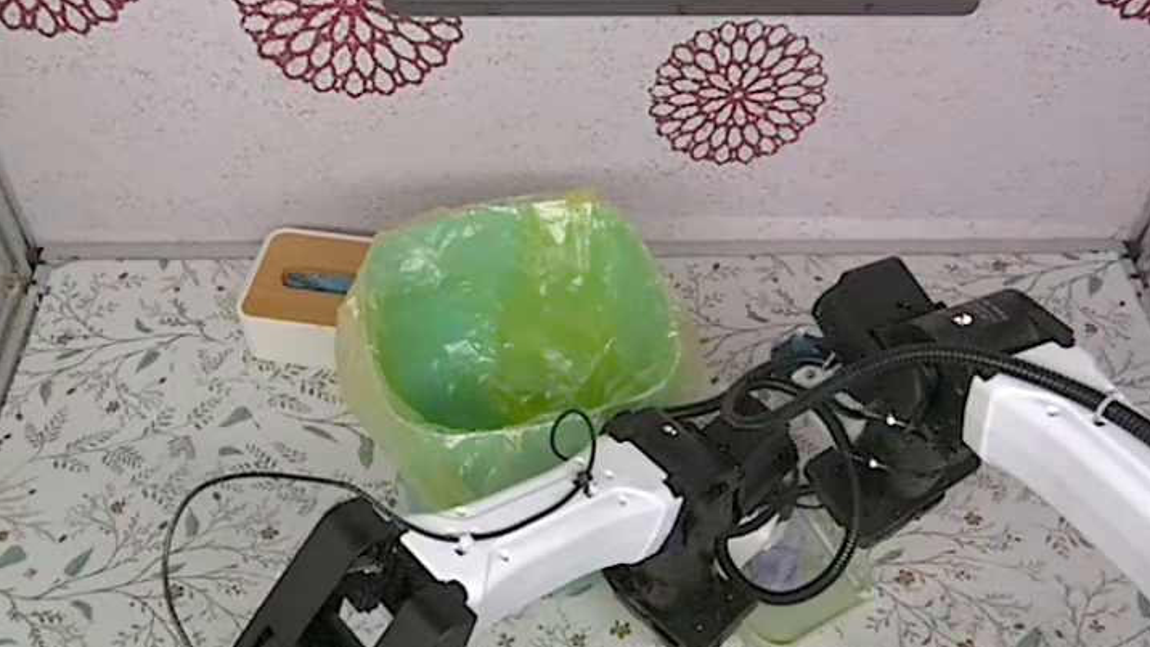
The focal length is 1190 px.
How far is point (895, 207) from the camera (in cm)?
126.3
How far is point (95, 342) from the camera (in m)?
1.165
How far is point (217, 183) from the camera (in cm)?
120.6
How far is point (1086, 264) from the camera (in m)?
1.231
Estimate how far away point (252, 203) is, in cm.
122.7
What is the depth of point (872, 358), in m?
0.718
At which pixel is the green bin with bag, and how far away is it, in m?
(489, 345), 0.983 m
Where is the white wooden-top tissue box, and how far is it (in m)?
(294, 286), 1.153 m
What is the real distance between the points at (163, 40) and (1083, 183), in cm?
92.6
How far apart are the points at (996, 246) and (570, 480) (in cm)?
79.7
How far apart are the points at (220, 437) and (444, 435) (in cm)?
39.4
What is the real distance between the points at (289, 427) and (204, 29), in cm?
36.8
